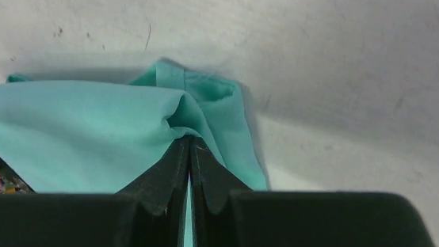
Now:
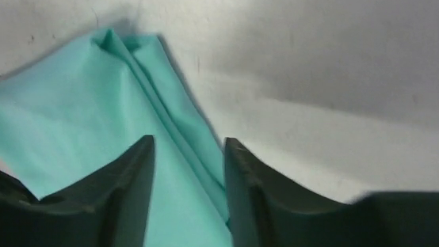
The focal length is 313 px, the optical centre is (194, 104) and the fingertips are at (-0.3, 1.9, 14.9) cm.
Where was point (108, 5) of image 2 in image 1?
[169, 18]
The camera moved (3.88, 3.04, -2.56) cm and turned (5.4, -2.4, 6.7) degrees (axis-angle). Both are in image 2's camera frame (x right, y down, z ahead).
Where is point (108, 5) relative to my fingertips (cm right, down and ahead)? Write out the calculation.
In image 1: (169, 18)
Lens distortion: small
With the camera's turn undone = (169, 18) rotated by (-5.4, 2.4, -6.7) degrees = (175, 52)
Shift in x = 175 - 108 = 67 px
Pixels from centre = 175 - 194 = -19 px
Depth = (focal length * move right - pixels from centre * move ahead) / shift = (313 * 3.88 - (-19) * (-2.56)) / 67 = (1214.44 - 48.64) / 67 = 1165.8 / 67 = 17.4 cm
Right of the camera = (x - centre x) * depth / focal length = (108 - 194) * 17.4 / 313 = -4.8 cm
Down from the camera = (y - centre y) * depth / focal length = (5 - 104) * 17.4 / 313 = -5.5 cm
From the fingertips = (right, down, depth) - fingertips = (-4.8, -5.5, 17.4) - (-0.3, 1.9, 14.9) = (-4.5, -7.4, 2.5) cm
Between the fingers? no
